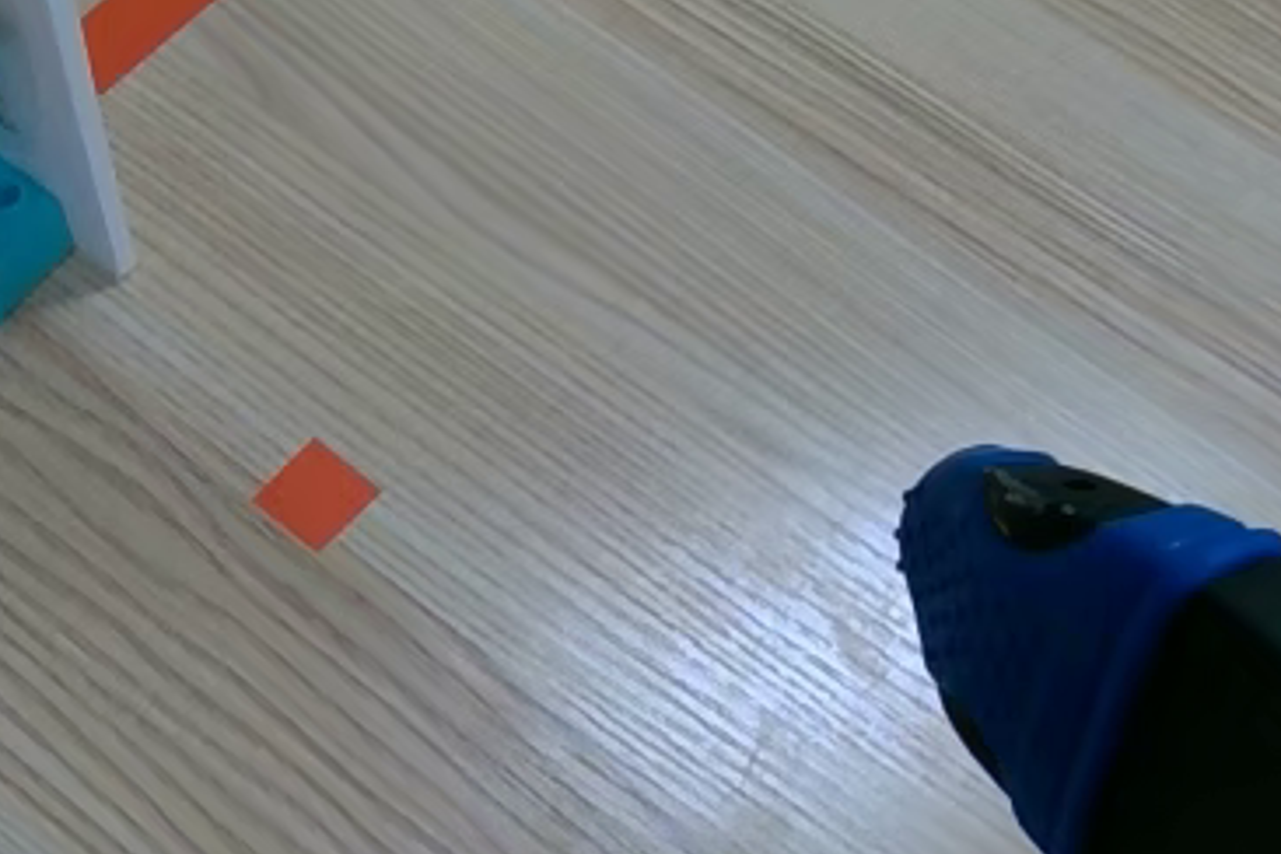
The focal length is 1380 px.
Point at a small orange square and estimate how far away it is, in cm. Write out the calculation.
Pixel: (316, 491)
Endpoints: (284, 527), (348, 463)
Apparent size = √((348 − 284)² + (527 − 463)²) = 91 px
True size ≈ 2.0 cm
Depth = focal length × true size / apparent size = 1380 × 2.0 / 91 = 30.3 cm
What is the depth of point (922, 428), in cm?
32.5
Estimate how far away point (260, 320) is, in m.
0.313
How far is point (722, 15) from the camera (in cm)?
36.8
